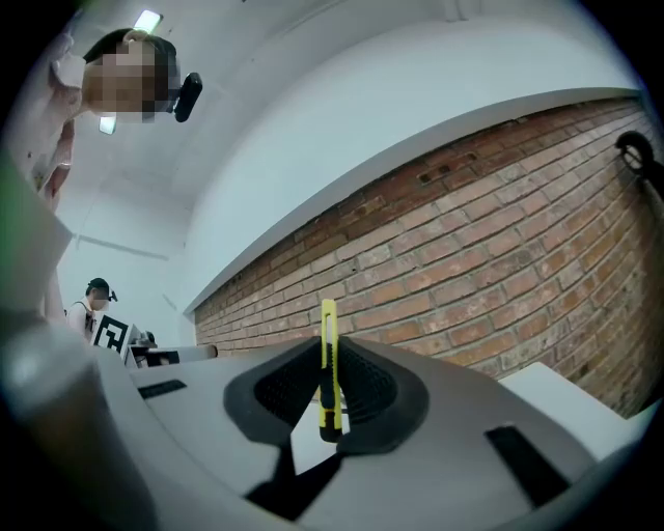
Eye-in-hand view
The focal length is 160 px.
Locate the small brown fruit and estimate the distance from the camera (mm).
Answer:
not in the image
Camera-to-spot at pixel column 305, row 185 range? Roughly is fine.
Answer:
around 509 millimeters
Distance from camera: which is greater, the utility knife or the spot at pixel column 201, row 251?
Answer:
the spot at pixel column 201, row 251
Depth ordering question: the spot at pixel column 375, row 359 in front of the spot at pixel column 436, row 263 relative to the camera?
Answer:
yes
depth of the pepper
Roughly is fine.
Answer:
not in this picture
